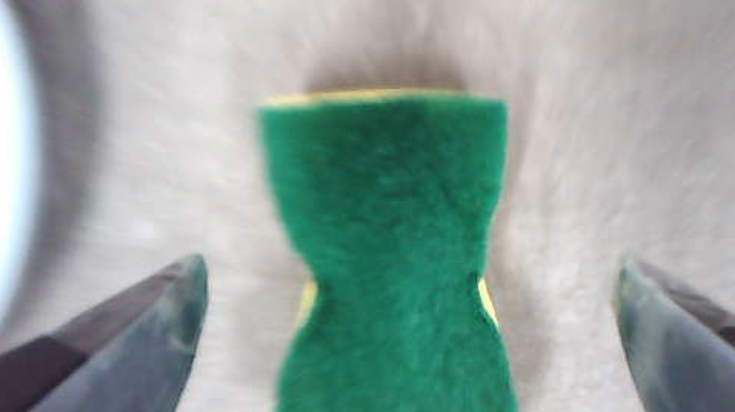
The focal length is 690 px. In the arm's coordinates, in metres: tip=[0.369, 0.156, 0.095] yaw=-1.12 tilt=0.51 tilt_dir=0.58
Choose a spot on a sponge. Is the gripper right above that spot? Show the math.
Sponge: pixel (389, 269)
Going straight down, the gripper lands at: (422, 262)
Gap right in the picture ≈ -0.009 m
Gap up in the picture ≈ -0.002 m
Picture right, in the arm's axes = (cos(yaw), sin(yaw)) = (cos(-1.12), sin(-1.12)) = (0.436, -0.900)
Picture up, in the arm's axes = (-sin(yaw), cos(yaw)) = (0.900, 0.436)
Move = gap right × picture right + gap up × picture up = -0.009 × (0.436, -0.900) + (-0.002) × (0.900, 0.436) = (-0.006, 0.007) m
New position = tip + move = (0.369, 0.156) + (-0.006, 0.007) = (0.363, 0.163) m
Distance to move = √((-0.006)² + 0.007²) = 0.009 m
Lined up (within 0.02 m)? 0.009 < 0.02, so yes
